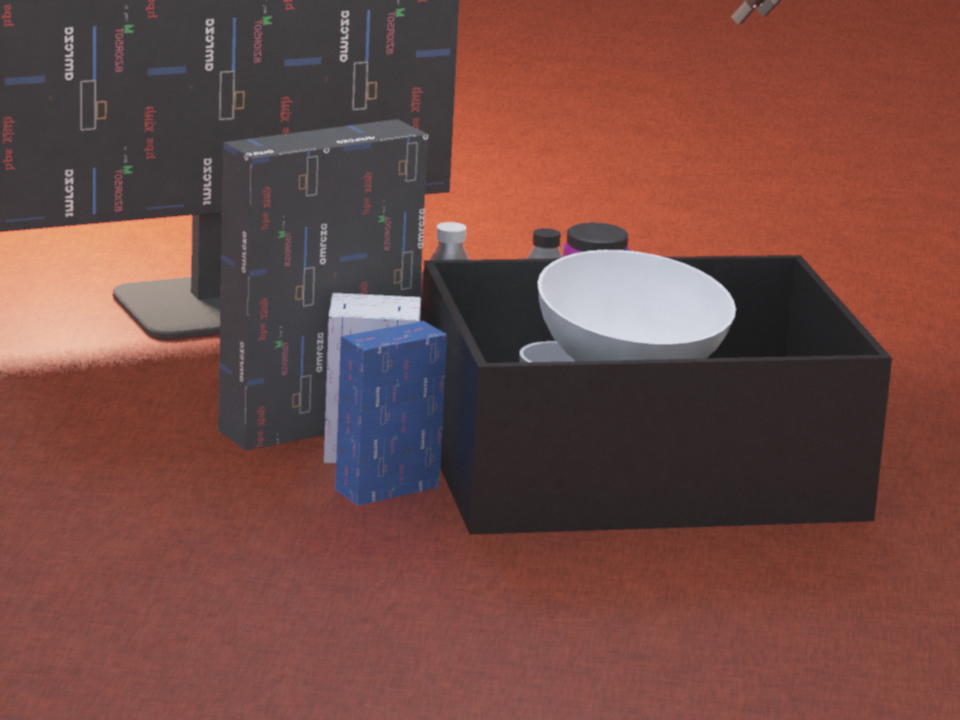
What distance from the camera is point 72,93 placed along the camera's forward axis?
3.06 meters

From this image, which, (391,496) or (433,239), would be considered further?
(433,239)

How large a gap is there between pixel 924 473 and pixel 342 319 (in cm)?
61.3

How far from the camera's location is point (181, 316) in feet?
10.38

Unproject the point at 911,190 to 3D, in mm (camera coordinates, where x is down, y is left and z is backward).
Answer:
(-226, -574, -3782)

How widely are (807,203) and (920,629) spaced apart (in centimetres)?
124.9

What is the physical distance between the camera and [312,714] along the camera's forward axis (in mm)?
2332

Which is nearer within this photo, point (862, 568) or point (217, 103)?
point (862, 568)

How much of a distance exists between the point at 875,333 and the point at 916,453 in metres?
0.35

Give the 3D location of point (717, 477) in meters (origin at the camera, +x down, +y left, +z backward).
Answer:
(0.112, -0.226, -2.707)

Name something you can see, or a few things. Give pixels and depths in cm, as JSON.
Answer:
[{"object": "bowl", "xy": [633, 307], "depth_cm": 288.6}, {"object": "box", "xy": [390, 412], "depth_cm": 271.4}]

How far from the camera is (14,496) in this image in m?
2.71

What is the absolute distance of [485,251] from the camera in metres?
3.46

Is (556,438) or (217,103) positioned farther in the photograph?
(217,103)

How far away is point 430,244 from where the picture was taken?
3.47 metres

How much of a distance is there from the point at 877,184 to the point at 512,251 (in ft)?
1.99

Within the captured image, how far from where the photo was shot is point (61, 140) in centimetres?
307.0

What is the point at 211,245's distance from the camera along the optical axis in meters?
3.20
